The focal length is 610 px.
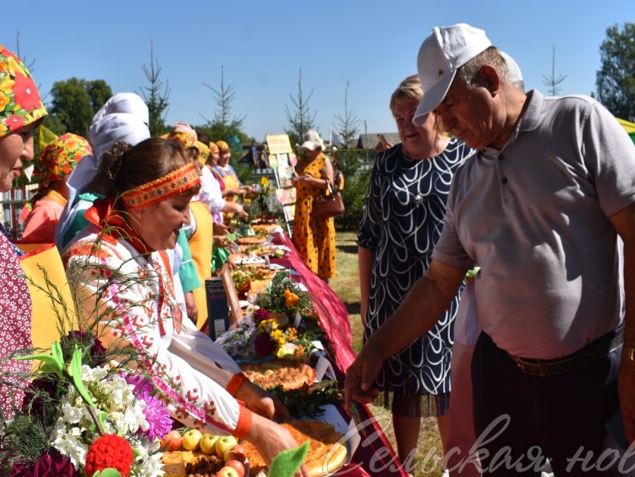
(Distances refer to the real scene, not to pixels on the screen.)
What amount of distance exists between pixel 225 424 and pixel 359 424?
654mm

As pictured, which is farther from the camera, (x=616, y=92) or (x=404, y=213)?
(x=616, y=92)

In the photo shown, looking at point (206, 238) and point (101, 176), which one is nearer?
point (101, 176)

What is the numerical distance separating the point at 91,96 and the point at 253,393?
57100 mm

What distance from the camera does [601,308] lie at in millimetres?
1611

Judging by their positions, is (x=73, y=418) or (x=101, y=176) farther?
(x=101, y=176)

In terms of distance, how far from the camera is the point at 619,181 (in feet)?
5.00

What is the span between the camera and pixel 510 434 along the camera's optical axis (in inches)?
70.2

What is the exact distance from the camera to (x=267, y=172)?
63.8 feet

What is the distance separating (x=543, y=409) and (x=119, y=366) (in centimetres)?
124

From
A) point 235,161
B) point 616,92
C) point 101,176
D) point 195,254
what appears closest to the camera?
point 101,176

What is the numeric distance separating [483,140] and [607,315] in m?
0.57

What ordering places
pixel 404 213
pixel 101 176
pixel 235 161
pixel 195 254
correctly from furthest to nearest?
pixel 235 161 > pixel 195 254 > pixel 404 213 > pixel 101 176

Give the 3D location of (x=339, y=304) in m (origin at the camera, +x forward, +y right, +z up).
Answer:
(4.61, 0.17, -0.50)

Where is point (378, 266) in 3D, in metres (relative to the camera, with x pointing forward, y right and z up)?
(2.88, 0.29, -0.13)

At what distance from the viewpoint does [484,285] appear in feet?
5.85

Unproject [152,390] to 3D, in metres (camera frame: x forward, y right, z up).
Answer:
(1.02, -0.28, -0.26)

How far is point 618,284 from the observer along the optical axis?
5.37 ft

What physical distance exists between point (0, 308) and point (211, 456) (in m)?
0.77

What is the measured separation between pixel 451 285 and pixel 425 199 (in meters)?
0.77

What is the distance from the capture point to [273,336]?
257 cm

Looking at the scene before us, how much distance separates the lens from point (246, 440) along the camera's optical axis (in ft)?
5.19

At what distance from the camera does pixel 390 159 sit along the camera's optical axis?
9.28 feet
